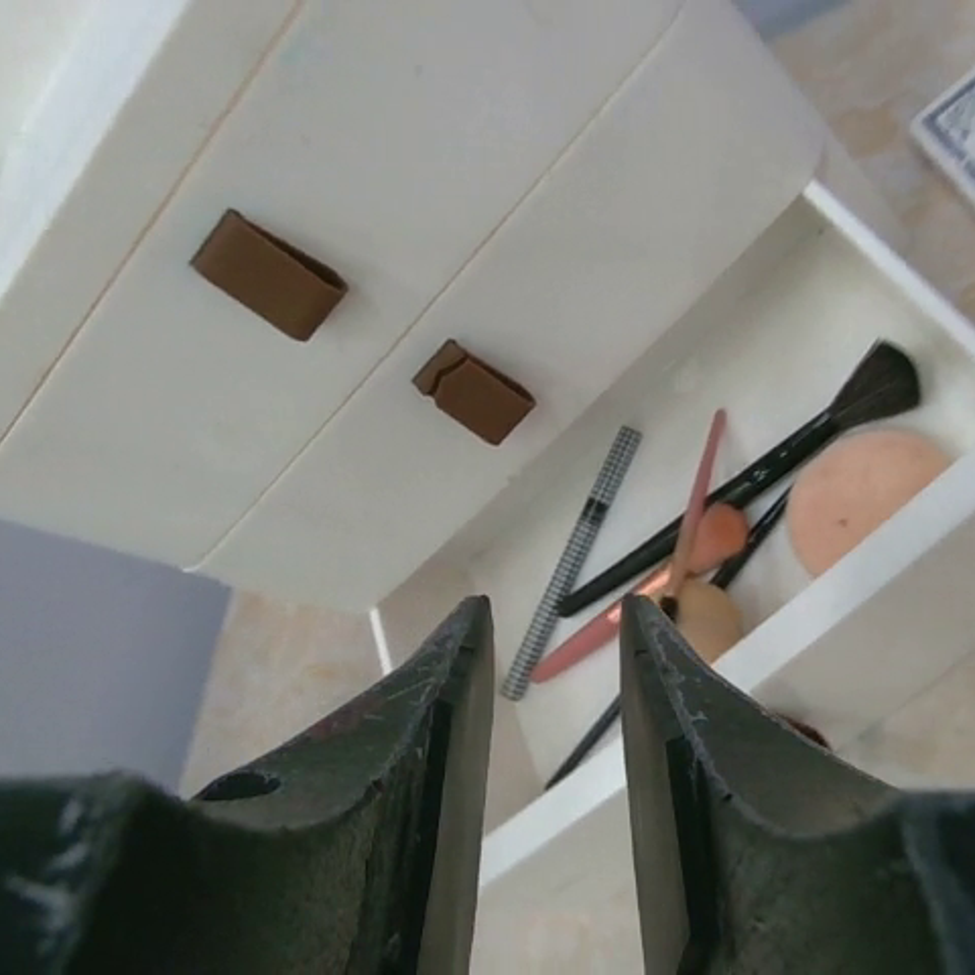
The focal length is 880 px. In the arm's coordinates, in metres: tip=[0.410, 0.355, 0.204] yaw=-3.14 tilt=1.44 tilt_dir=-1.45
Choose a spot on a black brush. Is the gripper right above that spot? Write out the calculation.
Black brush: at (882, 386)
Where the gripper would land: (960, 785)
Error right in the picture ≈ 0.014 m (as if seen from straight overhead; perspective puts the point's pixel left of the landing spot)
Error up in the picture ≈ 0.123 m
Picture right, in the arm's axes = (cos(yaw), sin(yaw)) = (cos(-3.14), sin(-3.14)) = (-1.000, -0.002)
Picture up, in the arm's axes = (-sin(yaw), cos(yaw)) = (0.002, -1.000)
Move = error right × picture right + error up × picture up = 0.014 × (-1.000, -0.002) + 0.123 × (0.002, -1.000) = (-0.014, -0.123) m
New position = tip + move = (0.410, 0.355) + (-0.014, -0.123) = (0.396, 0.232) m
Distance to move = √((-0.014)² + (-0.123)²) = 0.124 m
Lined up (within 0.02 m)? 0.124 ≥ 0.02, so no
